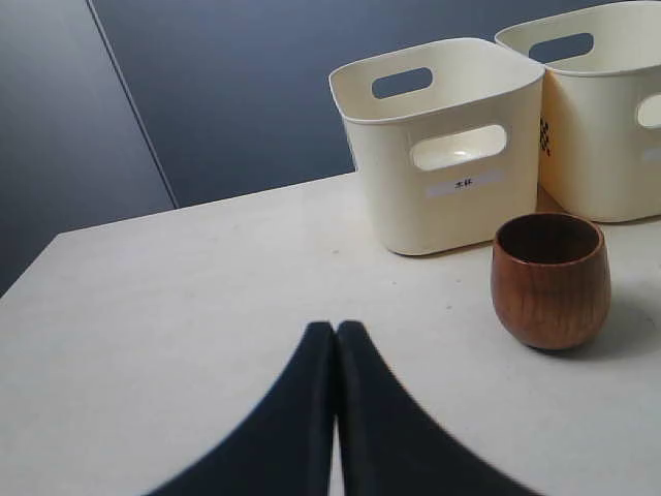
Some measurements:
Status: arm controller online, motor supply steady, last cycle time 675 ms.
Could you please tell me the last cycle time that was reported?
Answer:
675 ms
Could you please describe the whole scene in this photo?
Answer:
A pale tabletop holds two cream-coloured bins with cut-out handles and a round, dark brown wooden cup. The dark jaws of a gripper reach in from the bottom edge, and a grey-blue surface stands behind the table. Much of the left side of the table is empty.
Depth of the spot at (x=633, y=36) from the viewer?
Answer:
roughly 614 millimetres
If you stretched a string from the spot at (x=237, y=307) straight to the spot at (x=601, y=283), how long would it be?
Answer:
roughly 323 millimetres
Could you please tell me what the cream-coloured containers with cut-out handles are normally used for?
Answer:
Storing and carrying things
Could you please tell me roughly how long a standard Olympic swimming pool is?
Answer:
A standard Olympic swimming pool is 50 metres long.
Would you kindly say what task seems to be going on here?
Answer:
Possibly picking up or sorting tabletop items
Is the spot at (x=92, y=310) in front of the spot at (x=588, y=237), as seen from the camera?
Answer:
no
